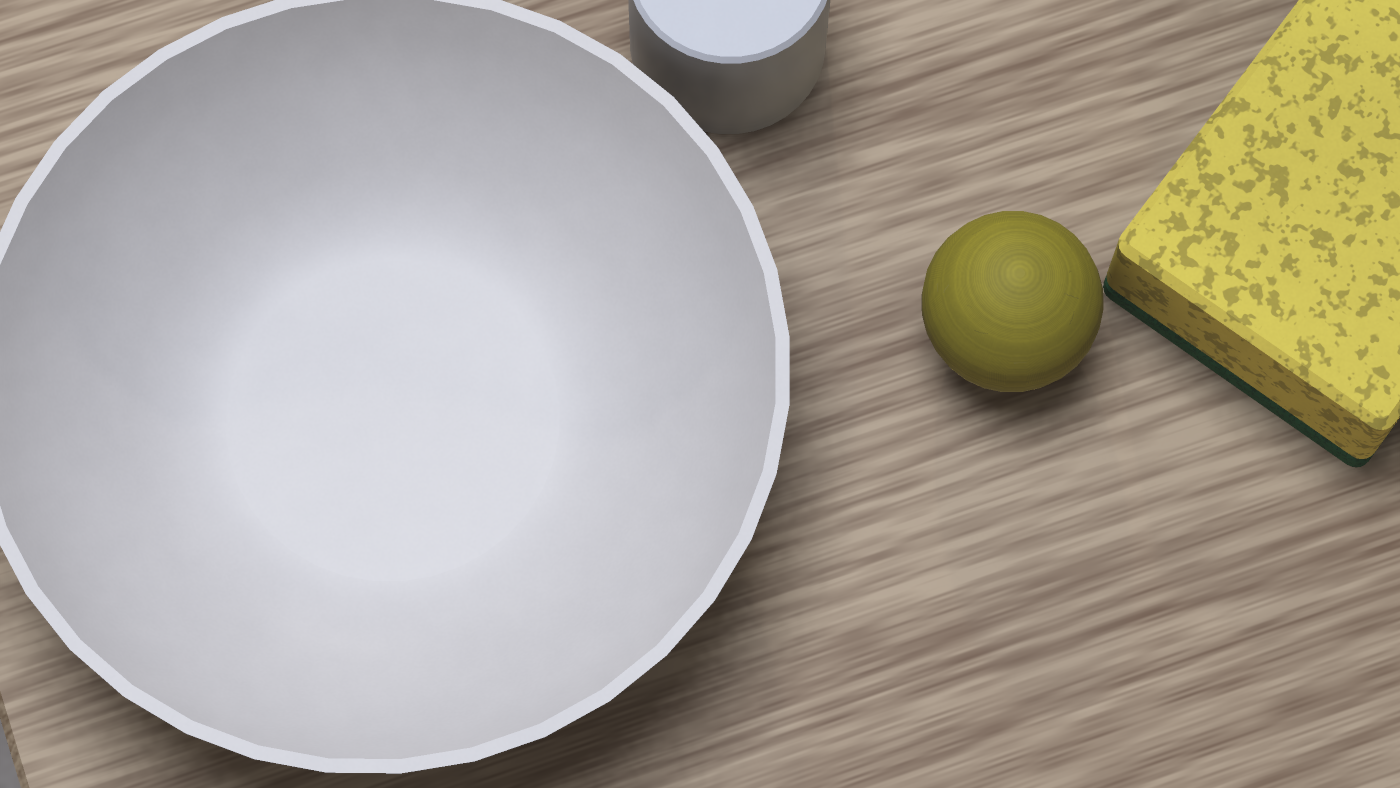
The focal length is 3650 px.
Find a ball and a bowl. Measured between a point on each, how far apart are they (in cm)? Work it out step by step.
Ball: pixel (1012, 301), depth ≈ 79.0 cm
Bowl: pixel (383, 381), depth ≈ 82.1 cm
Offset across the image ≈ 14.0 cm
Depth offset = 82.1 - 79.0 = 3.1 cm
Straight-line distance = sqrt(offset across the image^2 + depth offset^2) = sqrt(14.0^2 + 3.1^2) = 14.3 cm
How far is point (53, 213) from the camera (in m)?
0.80
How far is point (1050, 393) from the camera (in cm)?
82.5
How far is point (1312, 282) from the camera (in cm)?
79.7
